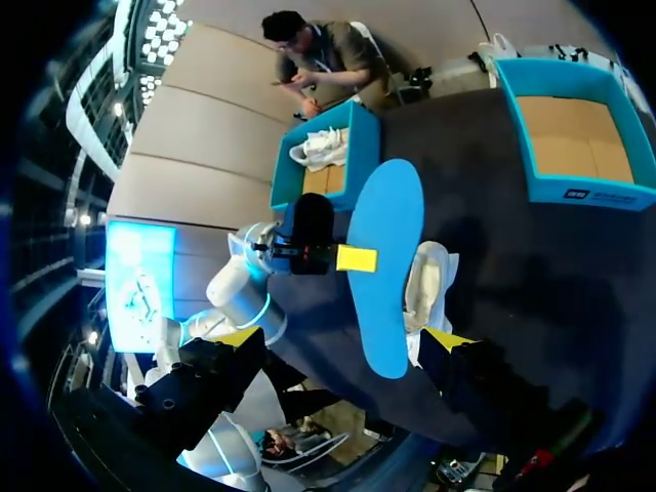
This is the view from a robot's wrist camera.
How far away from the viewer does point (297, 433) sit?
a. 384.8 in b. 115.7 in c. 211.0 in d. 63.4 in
d. 63.4 in
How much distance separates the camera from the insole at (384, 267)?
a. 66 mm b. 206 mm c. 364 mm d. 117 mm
b. 206 mm
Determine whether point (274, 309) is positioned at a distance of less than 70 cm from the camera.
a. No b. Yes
b. Yes
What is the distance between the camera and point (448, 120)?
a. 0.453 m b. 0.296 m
a. 0.453 m
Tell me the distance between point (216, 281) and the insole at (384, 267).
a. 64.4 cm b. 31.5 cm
b. 31.5 cm
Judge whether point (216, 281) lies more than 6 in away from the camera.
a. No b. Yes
b. Yes
